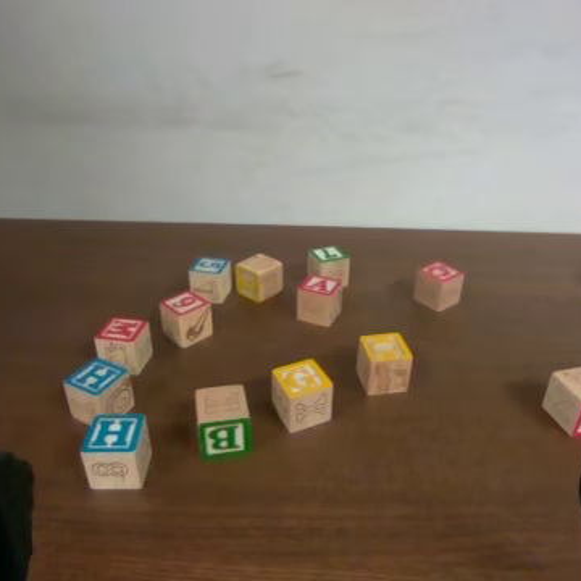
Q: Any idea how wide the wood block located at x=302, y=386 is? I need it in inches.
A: 1.6 in
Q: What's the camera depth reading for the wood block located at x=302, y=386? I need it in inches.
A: 13.0 in
